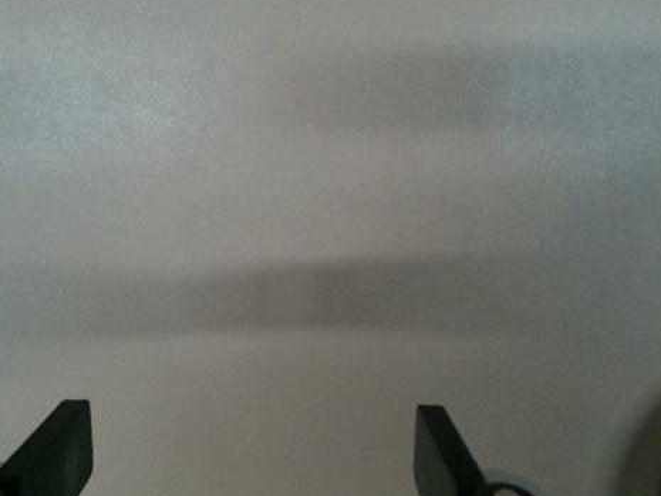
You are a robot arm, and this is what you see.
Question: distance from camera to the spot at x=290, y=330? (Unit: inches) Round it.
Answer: Approximately 10 inches.

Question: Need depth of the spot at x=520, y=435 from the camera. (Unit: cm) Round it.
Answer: The spot at x=520, y=435 sits about 27 centimeters away.

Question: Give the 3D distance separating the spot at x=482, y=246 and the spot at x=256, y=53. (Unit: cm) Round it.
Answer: ~13 centimeters

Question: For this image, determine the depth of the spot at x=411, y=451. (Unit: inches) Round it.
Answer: The camera is 11 inches from the spot at x=411, y=451.

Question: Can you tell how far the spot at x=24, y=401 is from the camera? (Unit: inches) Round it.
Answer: About 10 inches.

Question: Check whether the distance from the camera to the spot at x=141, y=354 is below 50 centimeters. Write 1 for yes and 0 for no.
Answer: 1

